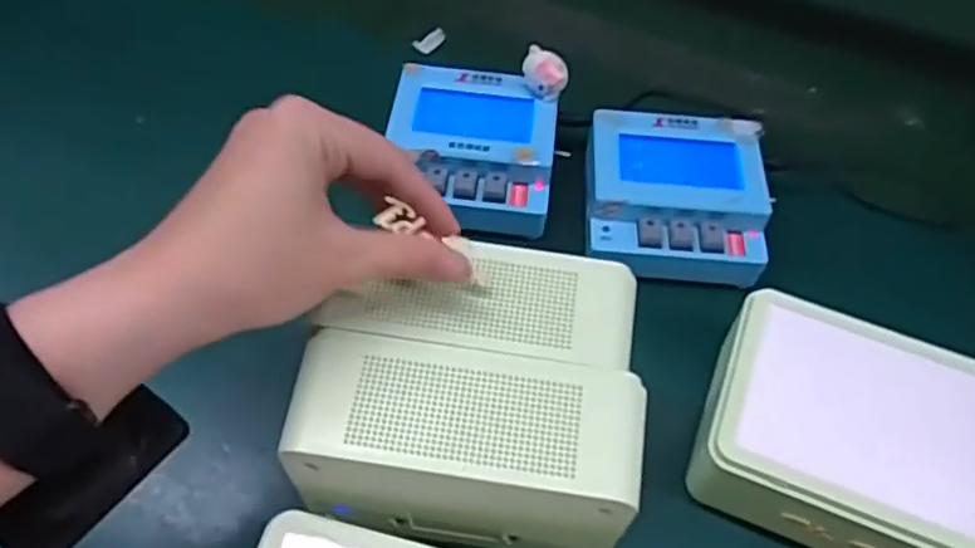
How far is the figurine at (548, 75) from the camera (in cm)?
46.7
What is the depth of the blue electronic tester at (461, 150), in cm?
47.2
